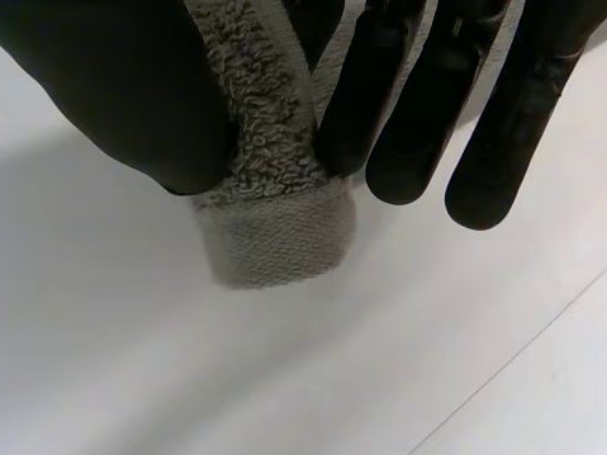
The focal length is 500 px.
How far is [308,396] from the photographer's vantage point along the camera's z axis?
0.200 meters

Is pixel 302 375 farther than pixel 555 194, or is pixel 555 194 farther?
pixel 555 194

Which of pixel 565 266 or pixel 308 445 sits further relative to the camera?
pixel 565 266

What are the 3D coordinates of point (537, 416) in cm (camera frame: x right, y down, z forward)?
(11.6, 9.4, 24.3)

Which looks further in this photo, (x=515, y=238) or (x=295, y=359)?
(x=515, y=238)

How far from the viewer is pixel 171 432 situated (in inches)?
7.08

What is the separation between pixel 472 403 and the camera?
0.750 ft

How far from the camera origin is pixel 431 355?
223 mm

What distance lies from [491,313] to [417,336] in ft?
0.145

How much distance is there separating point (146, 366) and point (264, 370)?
0.043m

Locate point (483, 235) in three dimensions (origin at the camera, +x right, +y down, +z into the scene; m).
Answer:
(0.089, 0.004, 0.243)

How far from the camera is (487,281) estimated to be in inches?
9.45

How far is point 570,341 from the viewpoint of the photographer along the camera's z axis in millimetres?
257

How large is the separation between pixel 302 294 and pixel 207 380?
0.158 ft

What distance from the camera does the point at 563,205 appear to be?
0.877 feet

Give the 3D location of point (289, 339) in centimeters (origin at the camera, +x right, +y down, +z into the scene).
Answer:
(-0.5, 4.4, 19.9)

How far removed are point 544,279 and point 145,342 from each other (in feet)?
0.647

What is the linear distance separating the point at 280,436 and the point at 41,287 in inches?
4.02

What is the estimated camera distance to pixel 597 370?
0.860ft

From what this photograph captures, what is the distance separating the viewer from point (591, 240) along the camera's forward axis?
272mm

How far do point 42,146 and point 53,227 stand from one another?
2.8cm
